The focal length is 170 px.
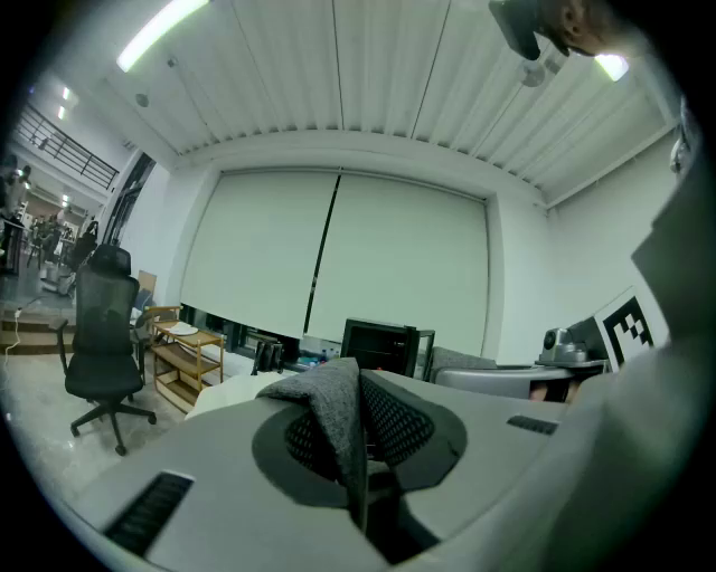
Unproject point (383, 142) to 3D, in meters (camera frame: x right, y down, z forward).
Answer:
(0.252, -1.482, 1.413)

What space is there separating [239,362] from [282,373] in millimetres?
441

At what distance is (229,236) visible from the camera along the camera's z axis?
1.557 meters

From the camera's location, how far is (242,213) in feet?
5.222

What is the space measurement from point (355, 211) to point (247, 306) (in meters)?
1.402

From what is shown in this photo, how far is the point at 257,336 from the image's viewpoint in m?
1.639

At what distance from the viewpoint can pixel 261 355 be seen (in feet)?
4.232

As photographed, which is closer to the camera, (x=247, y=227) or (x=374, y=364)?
(x=374, y=364)

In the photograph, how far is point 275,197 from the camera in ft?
5.289

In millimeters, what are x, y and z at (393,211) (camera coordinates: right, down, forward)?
(346, -750, 1588)

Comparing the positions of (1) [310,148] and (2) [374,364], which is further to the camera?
(1) [310,148]

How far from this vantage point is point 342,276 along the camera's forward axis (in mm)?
1501

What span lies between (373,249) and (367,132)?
129.5cm

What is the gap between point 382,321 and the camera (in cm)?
145.2

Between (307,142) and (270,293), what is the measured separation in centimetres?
162.0

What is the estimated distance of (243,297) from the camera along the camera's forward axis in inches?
57.91

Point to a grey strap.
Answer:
[336,406]
